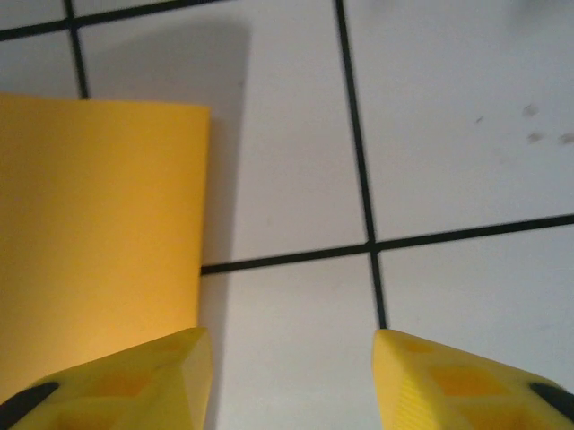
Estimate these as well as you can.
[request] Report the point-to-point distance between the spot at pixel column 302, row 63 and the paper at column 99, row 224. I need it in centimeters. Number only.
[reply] 9.9
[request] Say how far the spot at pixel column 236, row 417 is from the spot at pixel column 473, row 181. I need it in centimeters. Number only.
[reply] 12.9
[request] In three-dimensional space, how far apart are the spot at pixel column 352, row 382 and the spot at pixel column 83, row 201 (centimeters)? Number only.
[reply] 12.6
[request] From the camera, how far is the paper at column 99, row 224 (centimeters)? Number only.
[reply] 13.7
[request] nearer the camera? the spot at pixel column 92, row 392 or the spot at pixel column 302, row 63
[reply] spot at pixel column 92, row 392
